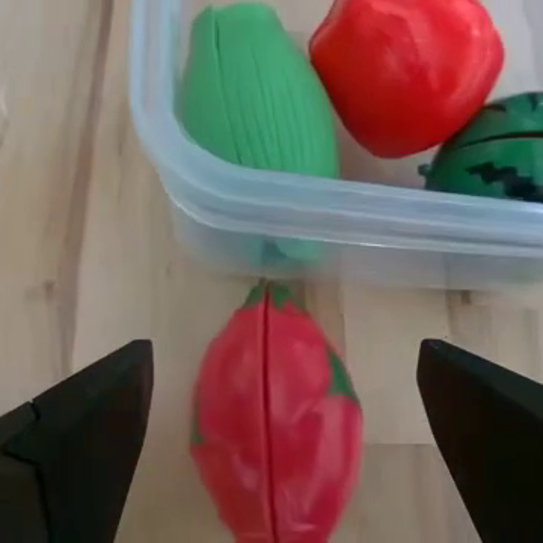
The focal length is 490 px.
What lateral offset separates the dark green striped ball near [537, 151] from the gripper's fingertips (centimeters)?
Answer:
7.4 centimeters to the right
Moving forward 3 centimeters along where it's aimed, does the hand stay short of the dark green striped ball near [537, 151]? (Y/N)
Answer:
Y
